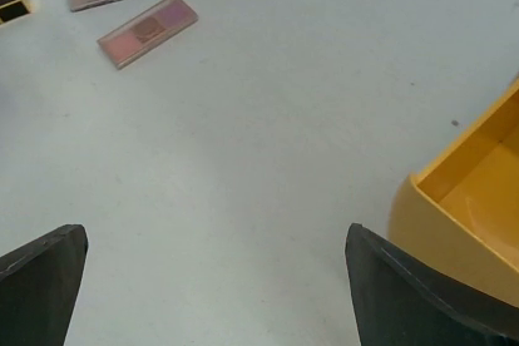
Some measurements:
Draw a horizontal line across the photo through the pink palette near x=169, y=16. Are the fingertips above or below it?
Below.
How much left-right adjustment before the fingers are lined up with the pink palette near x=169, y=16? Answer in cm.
7.0 centimetres to the left.
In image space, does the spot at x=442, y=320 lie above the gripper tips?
No.
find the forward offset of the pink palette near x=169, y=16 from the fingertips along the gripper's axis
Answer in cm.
Approx. 40.4 centimetres.
